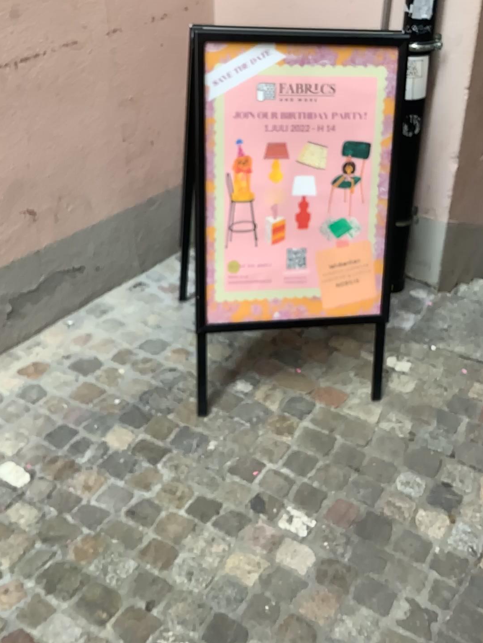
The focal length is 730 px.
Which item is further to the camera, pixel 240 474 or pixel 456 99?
pixel 456 99

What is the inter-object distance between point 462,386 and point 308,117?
1091 millimetres

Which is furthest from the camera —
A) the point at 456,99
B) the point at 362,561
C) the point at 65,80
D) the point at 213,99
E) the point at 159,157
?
the point at 159,157

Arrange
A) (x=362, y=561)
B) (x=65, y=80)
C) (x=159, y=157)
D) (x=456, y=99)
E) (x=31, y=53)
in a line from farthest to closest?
(x=159, y=157), (x=456, y=99), (x=65, y=80), (x=31, y=53), (x=362, y=561)

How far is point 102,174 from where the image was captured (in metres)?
2.65

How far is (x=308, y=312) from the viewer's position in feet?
7.48

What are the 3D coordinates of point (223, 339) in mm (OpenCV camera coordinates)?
(-62, 62, 2543)

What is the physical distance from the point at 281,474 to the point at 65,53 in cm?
148

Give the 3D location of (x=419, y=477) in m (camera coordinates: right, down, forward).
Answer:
(0.51, 0.45, 2.12)

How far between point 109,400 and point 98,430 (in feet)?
0.47

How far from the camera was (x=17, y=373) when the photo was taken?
2.42 metres

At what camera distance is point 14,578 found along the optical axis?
1.76 metres

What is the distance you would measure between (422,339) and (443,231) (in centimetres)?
57

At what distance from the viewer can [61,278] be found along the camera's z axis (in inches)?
104

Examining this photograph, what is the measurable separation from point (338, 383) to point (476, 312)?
838mm

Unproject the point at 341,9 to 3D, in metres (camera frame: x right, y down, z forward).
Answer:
(0.37, -1.16, 2.62)

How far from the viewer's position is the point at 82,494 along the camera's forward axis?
1.99 metres

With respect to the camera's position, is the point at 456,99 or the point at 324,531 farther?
the point at 456,99

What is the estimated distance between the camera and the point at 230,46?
203 centimetres

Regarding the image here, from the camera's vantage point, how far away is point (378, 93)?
2.13 metres

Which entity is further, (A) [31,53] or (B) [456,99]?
(B) [456,99]

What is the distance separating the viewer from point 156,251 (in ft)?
10.2

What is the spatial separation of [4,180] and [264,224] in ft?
2.71
